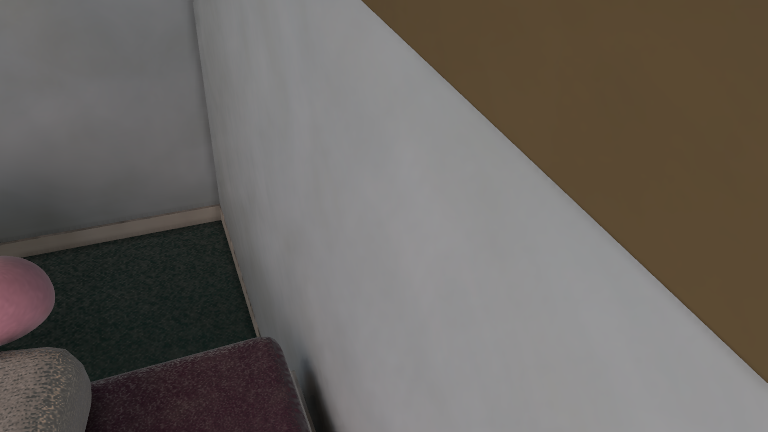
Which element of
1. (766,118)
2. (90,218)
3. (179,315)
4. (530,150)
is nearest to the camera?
(766,118)

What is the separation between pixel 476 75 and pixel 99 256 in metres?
2.476

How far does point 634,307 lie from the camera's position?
0.959 ft

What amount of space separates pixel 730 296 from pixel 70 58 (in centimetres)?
227.1

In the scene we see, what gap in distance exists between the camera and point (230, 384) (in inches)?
42.13

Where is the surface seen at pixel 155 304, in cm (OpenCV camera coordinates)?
(-95.1, 36.8, 226.4)

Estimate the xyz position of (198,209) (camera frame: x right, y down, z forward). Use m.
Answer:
(-0.890, -0.031, 2.611)

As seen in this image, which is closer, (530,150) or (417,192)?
(530,150)

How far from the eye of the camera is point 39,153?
2163 millimetres

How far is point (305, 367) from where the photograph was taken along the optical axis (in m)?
1.290

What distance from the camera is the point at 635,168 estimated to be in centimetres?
26.9

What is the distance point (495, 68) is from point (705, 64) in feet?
0.496

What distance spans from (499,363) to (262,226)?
3.749 ft

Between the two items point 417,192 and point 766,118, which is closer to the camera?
point 766,118

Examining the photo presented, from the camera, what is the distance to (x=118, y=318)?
219.3 centimetres

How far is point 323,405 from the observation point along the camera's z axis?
46.14 inches

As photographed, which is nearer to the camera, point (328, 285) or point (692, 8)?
point (692, 8)

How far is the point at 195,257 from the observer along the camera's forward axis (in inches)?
98.03

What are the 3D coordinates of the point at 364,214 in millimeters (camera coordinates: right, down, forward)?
(-24, -2, 676)

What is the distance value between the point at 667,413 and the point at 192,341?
209.9 cm

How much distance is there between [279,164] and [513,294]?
2.597 feet

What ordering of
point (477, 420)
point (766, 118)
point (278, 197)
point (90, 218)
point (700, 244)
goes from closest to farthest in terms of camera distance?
point (766, 118) < point (700, 244) < point (477, 420) < point (278, 197) < point (90, 218)

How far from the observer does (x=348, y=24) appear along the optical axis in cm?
60.2
